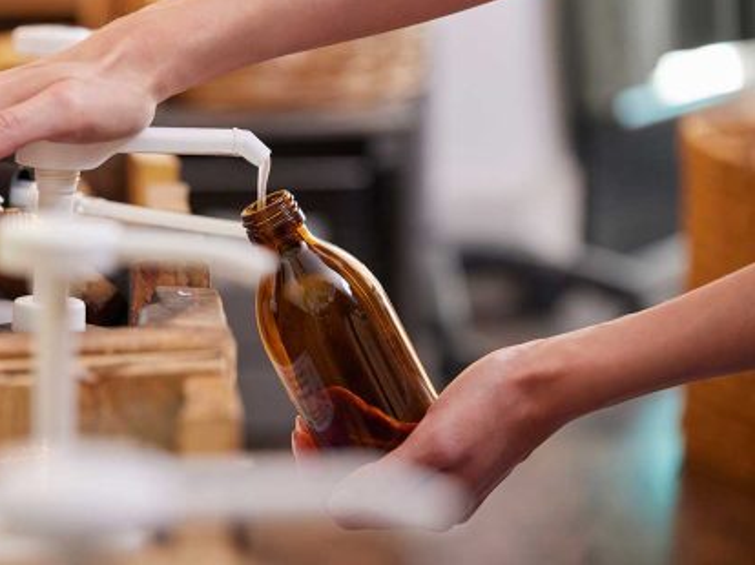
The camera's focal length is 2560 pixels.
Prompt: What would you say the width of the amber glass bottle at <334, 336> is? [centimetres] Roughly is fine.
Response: 6 centimetres.

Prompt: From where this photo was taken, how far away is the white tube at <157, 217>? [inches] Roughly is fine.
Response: 53 inches.

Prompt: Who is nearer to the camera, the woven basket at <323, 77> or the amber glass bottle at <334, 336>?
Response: The amber glass bottle.

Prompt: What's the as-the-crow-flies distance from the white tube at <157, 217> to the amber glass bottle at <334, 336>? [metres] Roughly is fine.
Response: 0.14 metres.

